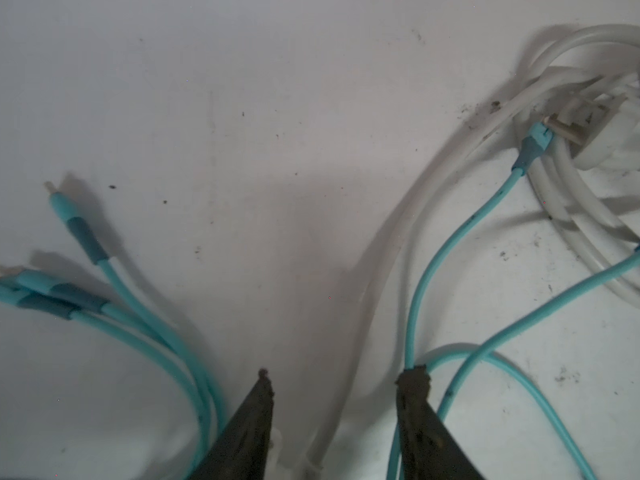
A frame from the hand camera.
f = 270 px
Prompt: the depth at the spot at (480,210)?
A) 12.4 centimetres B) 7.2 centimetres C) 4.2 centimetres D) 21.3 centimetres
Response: A

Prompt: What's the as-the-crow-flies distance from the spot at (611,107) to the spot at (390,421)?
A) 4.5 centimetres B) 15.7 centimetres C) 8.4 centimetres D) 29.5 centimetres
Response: B

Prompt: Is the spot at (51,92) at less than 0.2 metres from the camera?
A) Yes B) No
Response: A

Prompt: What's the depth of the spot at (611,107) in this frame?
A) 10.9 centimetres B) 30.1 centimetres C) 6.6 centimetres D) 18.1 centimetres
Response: A

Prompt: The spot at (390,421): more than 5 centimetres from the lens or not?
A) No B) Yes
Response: B

